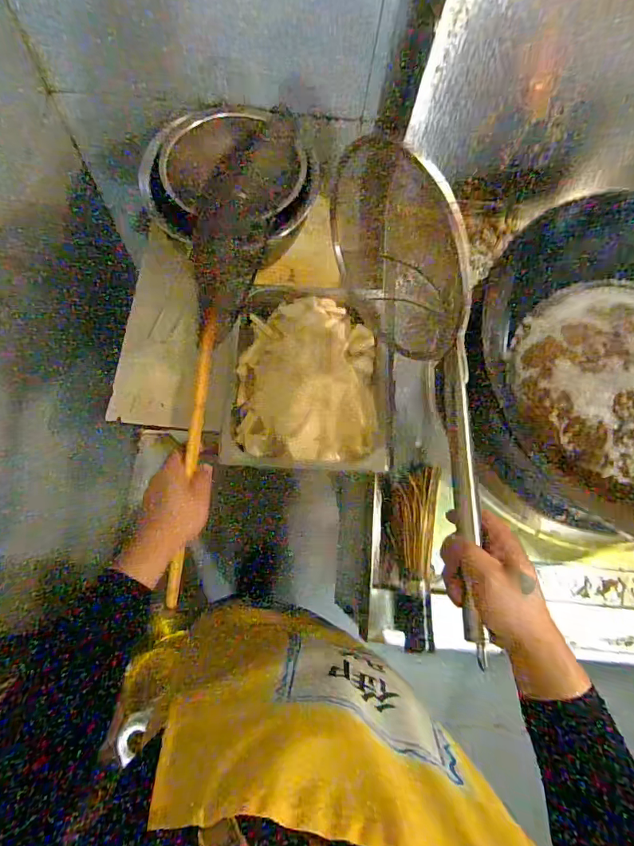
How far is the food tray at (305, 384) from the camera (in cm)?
77.4
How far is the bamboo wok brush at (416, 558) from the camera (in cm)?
68.9
